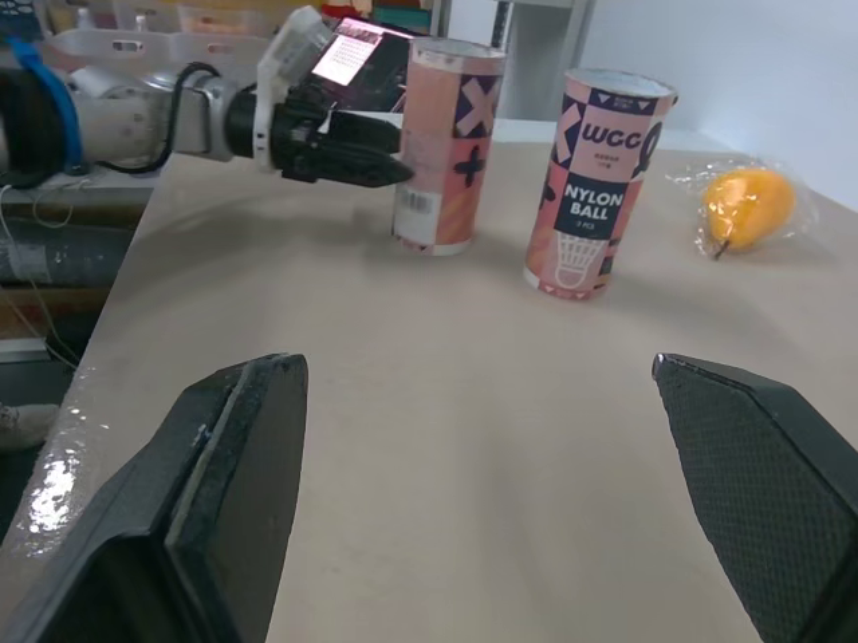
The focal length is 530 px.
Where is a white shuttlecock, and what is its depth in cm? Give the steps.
Location: (577, 253)
Opposite edges: (572, 288), (581, 239)
Size in the image = √((581 − 572)² + (288 − 239)²) = 50 px
Real size ≈ 3.6 cm
Depth = focal length × real size ÷ size in the image = 530 × 3.6 ÷ 50 = 38.2 cm
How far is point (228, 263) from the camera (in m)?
0.366
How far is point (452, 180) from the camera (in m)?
0.376
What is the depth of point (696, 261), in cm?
45.7
